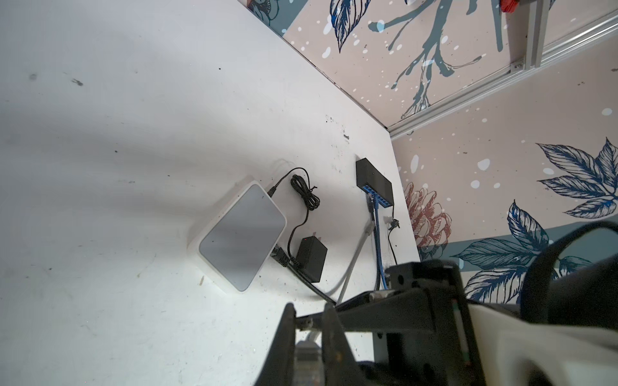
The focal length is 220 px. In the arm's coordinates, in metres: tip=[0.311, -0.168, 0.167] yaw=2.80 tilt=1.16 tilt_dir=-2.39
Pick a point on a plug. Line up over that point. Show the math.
Plug: pixel (306, 351)
Spot straight below the gripper: (173, 313)
Gap right in the image: about -0.012 m (measured in the arm's xy plane; from this camera angle, the point appears right of the landing spot)
Gap up in the image: about -0.011 m
Image right, in the arm's axes = (cos(yaw), sin(yaw)) = (cos(2.80), sin(2.80)) = (-0.942, 0.335)
Image up, in the arm's axes = (-sin(yaw), cos(yaw)) = (-0.335, -0.942)
Move = gap right * image right + gap up * image up = -0.012 * (-0.942, 0.335) + (-0.011) * (-0.335, -0.942) = (0.015, 0.006) m
Target = tip + move = (0.311, -0.168) + (0.015, 0.006) = (0.326, -0.162) m
Distance to move = sqrt(0.015^2 + 0.006^2) = 0.016 m
Already lined up (within 0.02 m)? 0.016 < 0.02, so yes
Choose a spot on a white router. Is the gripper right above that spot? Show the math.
White router: pixel (240, 237)
Spot straight below the gripper: (173, 313)
Gap right in the image: about 0.040 m
Gap up in the image: about 0.066 m
Image right, in the arm's axes = (cos(yaw), sin(yaw)) = (cos(2.80), sin(2.80)) = (-0.942, 0.335)
Image up, in the arm's axes = (-sin(yaw), cos(yaw)) = (-0.335, -0.942)
Move = gap right * image right + gap up * image up = 0.040 * (-0.942, 0.335) + 0.066 * (-0.335, -0.942) = (-0.060, -0.049) m
Target = tip + move = (0.311, -0.168) + (-0.060, -0.049) = (0.251, -0.217) m
Distance to move = sqrt((-0.060)^2 + (-0.049)^2) = 0.077 m
Lined up (within 0.02 m)? 0.077 >= 0.02, so no
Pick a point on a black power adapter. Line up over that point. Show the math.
Black power adapter: pixel (312, 259)
Spot straight below the gripper: (173, 313)
Gap right in the image: about 0.150 m
Gap up in the image: about 0.060 m
Image right, in the arm's axes = (cos(yaw), sin(yaw)) = (cos(2.80), sin(2.80)) = (-0.942, 0.335)
Image up, in the arm's axes = (-sin(yaw), cos(yaw)) = (-0.335, -0.942)
Move = gap right * image right + gap up * image up = 0.150 * (-0.942, 0.335) + 0.060 * (-0.335, -0.942) = (-0.161, -0.006) m
Target = tip + move = (0.311, -0.168) + (-0.161, -0.006) = (0.150, -0.174) m
Distance to move = sqrt((-0.161)^2 + (-0.006)^2) = 0.161 m
Already lined up (within 0.02 m)? 0.161 >= 0.02, so no
